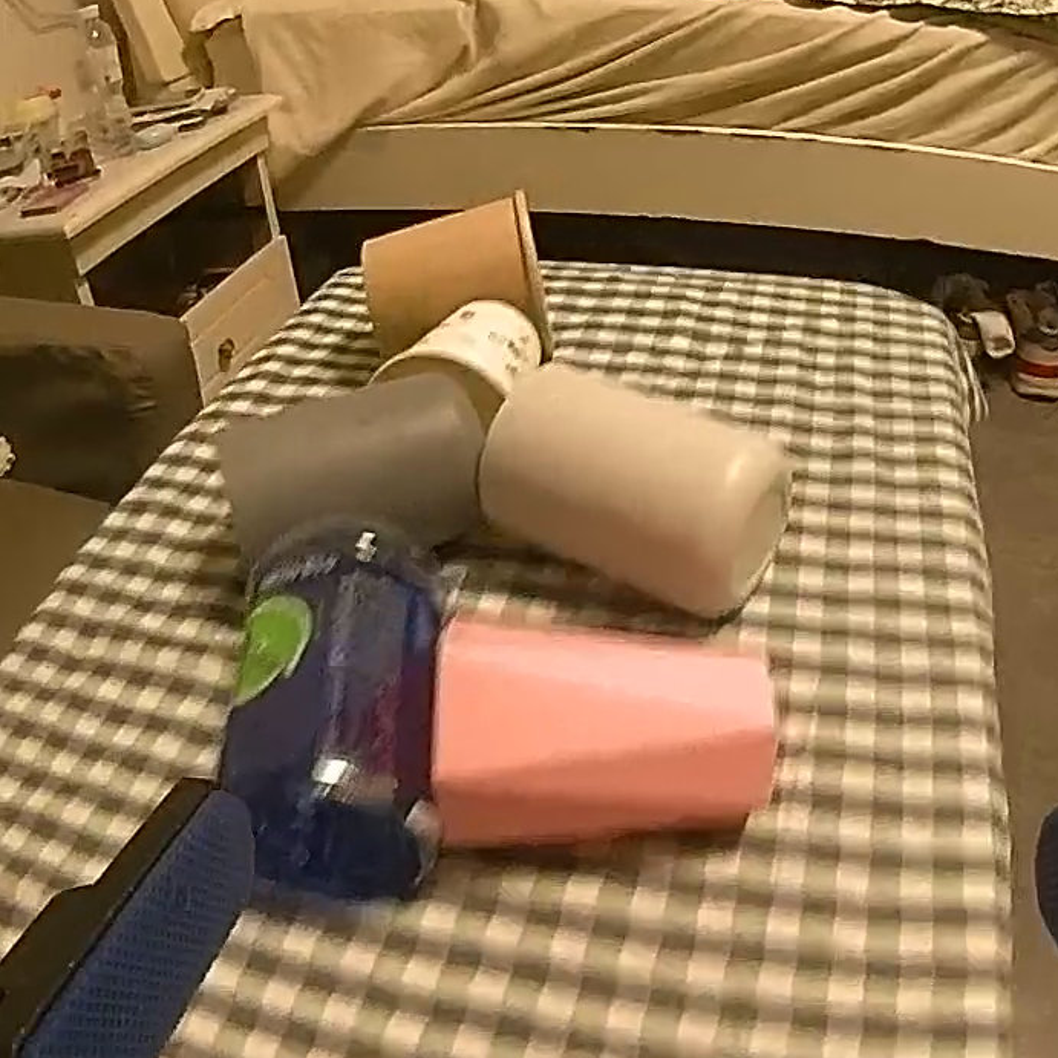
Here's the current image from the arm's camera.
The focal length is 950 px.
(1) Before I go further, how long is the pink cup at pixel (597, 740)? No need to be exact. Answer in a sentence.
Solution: I'd put the pink cup at pixel (597, 740) at 4 inches.
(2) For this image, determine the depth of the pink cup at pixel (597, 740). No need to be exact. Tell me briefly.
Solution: Somewhere near 10 inches.
